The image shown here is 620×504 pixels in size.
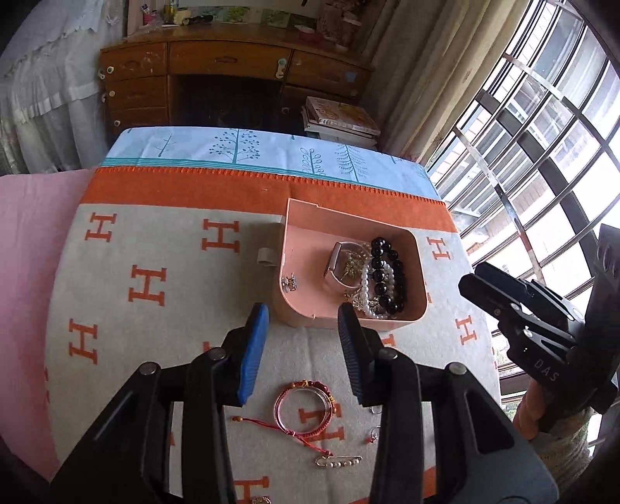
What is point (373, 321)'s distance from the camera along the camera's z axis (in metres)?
0.225

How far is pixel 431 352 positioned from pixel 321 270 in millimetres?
193

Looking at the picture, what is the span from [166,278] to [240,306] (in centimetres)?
9.0

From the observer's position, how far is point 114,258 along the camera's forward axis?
0.725ft

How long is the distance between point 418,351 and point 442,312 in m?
0.081

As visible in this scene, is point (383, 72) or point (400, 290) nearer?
point (400, 290)

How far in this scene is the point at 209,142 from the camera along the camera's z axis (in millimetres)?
361

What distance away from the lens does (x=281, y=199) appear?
331 mm

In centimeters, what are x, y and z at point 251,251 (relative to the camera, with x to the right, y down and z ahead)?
(-6.3, 0.9, 27.9)

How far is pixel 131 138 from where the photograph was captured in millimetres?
322

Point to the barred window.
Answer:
(542,128)

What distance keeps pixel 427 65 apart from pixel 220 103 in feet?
2.973

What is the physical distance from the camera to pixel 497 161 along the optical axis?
1.784ft

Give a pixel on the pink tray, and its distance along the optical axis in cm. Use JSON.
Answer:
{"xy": [417, 273], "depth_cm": 28.0}

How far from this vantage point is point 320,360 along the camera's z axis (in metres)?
0.234

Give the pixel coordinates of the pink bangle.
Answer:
(304, 407)

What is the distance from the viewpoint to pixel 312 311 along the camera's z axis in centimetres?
25.9

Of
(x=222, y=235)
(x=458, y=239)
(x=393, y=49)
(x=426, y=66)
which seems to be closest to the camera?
(x=222, y=235)

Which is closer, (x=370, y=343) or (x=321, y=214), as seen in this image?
(x=370, y=343)

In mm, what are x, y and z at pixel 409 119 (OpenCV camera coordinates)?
(326, -385, 620)
